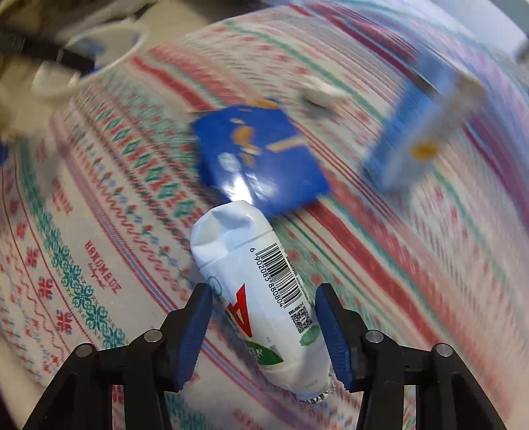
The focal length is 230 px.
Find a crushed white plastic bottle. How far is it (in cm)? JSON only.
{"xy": [254, 284], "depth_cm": 8.9}
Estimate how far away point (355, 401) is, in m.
0.110
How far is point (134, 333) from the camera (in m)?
0.104
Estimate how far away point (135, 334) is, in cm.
10.4
